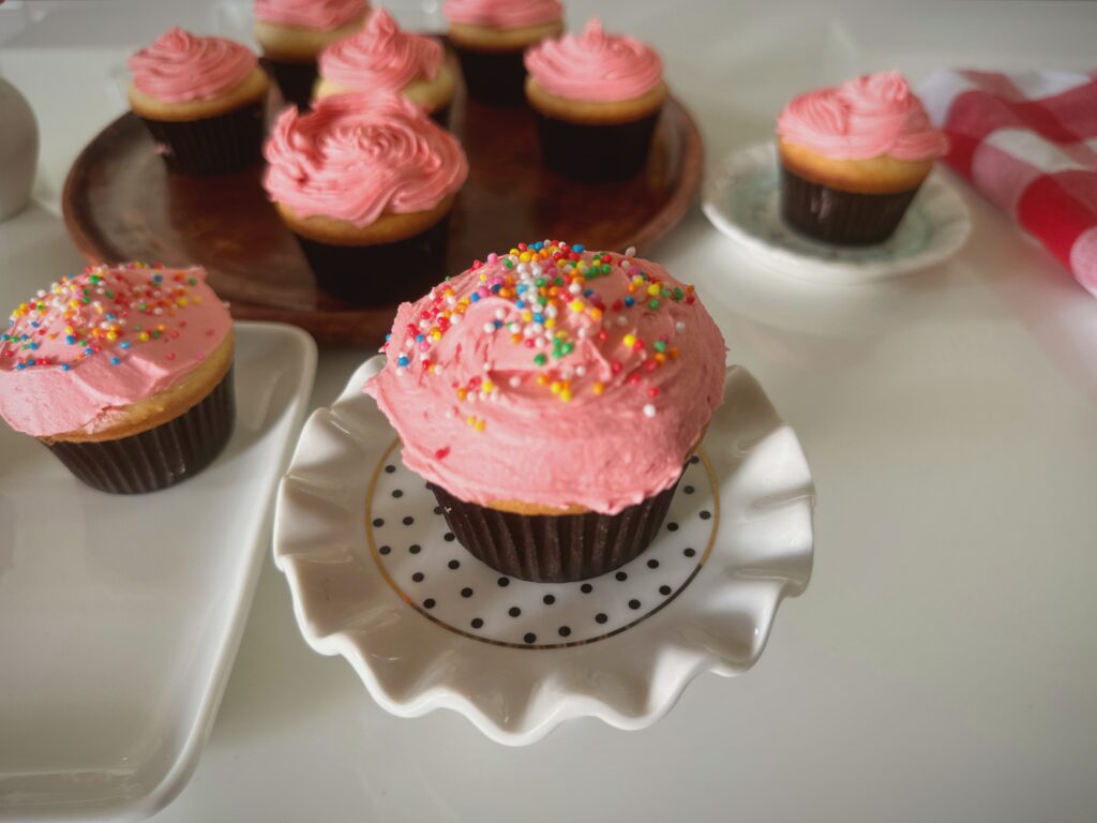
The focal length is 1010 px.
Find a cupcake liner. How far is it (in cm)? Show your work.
Pixel: (554, 537)
Edge pixels: (451, 530), (652, 537)
Apparent size = √((652 - 451)² + (537 - 530)²) = 201 px
Real size ≈ 5.7 cm
Distance = focal length · real size / apparent size = 1010 · 5.7 / 201 = 28.6 cm
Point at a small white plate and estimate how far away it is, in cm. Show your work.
Pixel: (520, 626)
Edge pixels: (291, 582), (810, 573)
Apparent size = √((810 - 291)² + (582 - 573)²) = 519 px
Real size ≈ 14.4 cm
Distance = focal length · real size / apparent size = 1010 · 14.4 / 519 = 28.0 cm
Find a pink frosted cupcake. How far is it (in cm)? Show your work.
Pixel: (553, 405)
Edge pixels: (467, 547), (639, 260)
Apparent size = √((639 - 467)² + (547 - 260)²) = 335 px
Real size ≈ 8.7 cm
Distance = focal length · real size / apparent size = 1010 · 8.7 / 335 = 26.2 cm
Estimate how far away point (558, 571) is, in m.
0.292
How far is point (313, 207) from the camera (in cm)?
38.1
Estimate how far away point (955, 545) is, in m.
0.326
